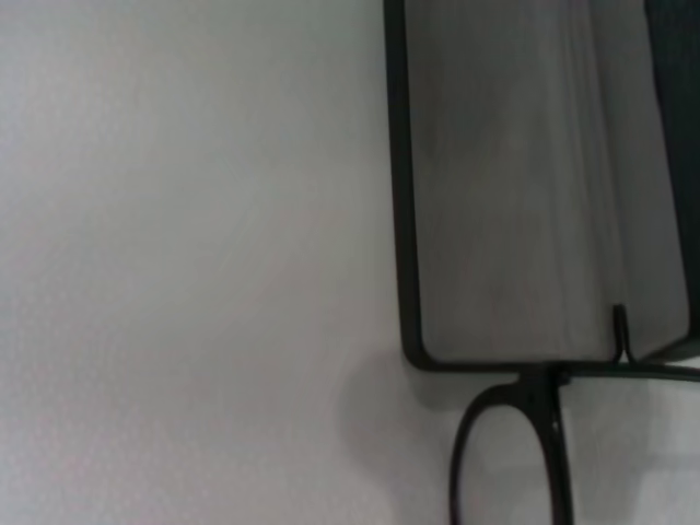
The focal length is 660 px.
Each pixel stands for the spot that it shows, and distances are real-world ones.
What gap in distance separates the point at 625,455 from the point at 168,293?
0.491 feet

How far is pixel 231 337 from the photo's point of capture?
183mm

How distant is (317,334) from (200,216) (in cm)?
4.7

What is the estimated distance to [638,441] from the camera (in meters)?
0.215

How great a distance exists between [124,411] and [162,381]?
1.2cm

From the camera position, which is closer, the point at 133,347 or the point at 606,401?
the point at 133,347

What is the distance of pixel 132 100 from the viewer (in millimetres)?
188

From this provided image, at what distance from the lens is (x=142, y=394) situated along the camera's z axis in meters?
0.173

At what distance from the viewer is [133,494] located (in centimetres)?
16.7

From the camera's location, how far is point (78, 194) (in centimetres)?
17.8

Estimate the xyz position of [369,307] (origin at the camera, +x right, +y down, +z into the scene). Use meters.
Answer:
(0.003, 0.013, 0.197)

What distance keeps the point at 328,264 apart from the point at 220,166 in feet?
0.138

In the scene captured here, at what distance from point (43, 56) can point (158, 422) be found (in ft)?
0.342

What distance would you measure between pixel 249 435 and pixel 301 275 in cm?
4.7

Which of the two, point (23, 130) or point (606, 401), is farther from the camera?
point (606, 401)

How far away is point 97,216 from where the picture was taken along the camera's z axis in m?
0.178

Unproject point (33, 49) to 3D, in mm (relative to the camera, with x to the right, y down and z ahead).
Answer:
(-88, -59, 182)

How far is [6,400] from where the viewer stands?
0.163 m

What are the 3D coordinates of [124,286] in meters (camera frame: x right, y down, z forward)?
(-0.062, 0.006, 0.177)

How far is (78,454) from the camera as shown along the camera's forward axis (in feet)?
0.542
